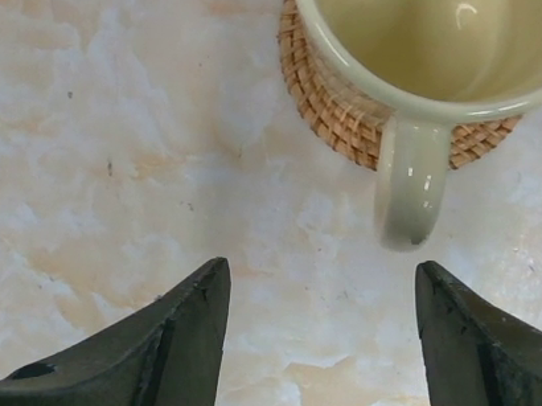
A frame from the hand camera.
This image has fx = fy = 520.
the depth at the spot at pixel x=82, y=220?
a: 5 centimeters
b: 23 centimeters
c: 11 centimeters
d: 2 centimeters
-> b: 23 centimeters
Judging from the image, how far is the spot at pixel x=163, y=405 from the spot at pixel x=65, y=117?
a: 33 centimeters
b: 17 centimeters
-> b: 17 centimeters
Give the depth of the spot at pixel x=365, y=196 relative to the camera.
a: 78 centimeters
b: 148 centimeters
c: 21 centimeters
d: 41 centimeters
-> c: 21 centimeters
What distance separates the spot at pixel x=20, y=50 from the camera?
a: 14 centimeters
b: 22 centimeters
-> b: 22 centimeters
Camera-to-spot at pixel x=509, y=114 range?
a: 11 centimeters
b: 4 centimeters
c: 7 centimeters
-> a: 11 centimeters
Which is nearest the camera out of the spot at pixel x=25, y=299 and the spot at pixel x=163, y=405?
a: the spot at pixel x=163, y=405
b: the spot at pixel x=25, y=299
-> a: the spot at pixel x=163, y=405
